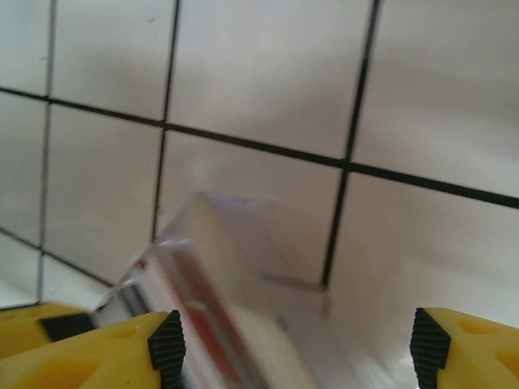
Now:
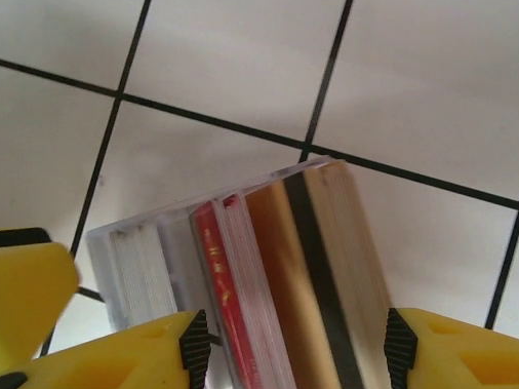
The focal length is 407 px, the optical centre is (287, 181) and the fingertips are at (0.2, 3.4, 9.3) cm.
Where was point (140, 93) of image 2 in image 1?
[179, 121]
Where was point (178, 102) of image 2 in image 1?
[210, 125]
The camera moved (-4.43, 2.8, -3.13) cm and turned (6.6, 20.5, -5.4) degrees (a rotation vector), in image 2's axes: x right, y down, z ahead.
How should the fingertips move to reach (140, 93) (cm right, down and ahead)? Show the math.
Match in image 1: (179, 121)
Lens distortion: small
Without the rotation = (179, 121) rotated by (-6.6, -20.5, 5.4) degrees = (7, 143)
Parallax in x = 7 - 140 = -133 px
Pixels from centre = 7 - 287 = -280 px
Depth = (focal length × move right - pixels from centre × move ahead) / parallax = (407 × (-4.43) - (-280) × (-3.13)) / (-133) = (-1803.01 - 876.4) / (-133) = -2679.41 / (-133) = 20.1 cm
Right of the camera = (x - centre x) × depth / focal length = (140 - 287) × 20.1 / 407 = -7.3 cm
Down from the camera = (y - centre y) × depth / focal length = (93 - 181) × 20.1 / 407 = -4.3 cm
Offset = (right, down, depth) - fingertips = (-7.3, -4.3, 20.1) - (0.2, 3.4, 9.3) = (-7.5, -7.7, 10.8) cm
Between the fingers? no
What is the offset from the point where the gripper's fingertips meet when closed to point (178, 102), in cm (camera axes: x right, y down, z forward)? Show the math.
Match in image 1: (210, 125)
Lens distortion: small
Without the rotation = (210, 125) rotated by (-6.6, -20.5, 5.4) degrees = (47, 153)
Parallax in x = 47 - 178 = -131 px
Pixels from centre = 47 - 287 = -240 px
Depth = (focal length × move right - pixels from centre × move ahead) / parallax = (407 × (-4.43) - (-240) × (-3.13)) / (-131) = (-1803.01 - 751.2) / (-131) = -2554.21 / (-131) = 19.5 cm
Right of the camera = (x - centre x) × depth / focal length = (178 - 287) × 19.5 / 407 = -5.2 cm
Down from the camera = (y - centre y) × depth / focal length = (102 - 181) × 19.5 / 407 = -3.8 cm
Offset = (right, down, depth) - fingertips = (-5.2, -3.8, 19.5) - (0.2, 3.4, 9.3) = (-5.4, -7.2, 10.2) cm
Between the fingers? no
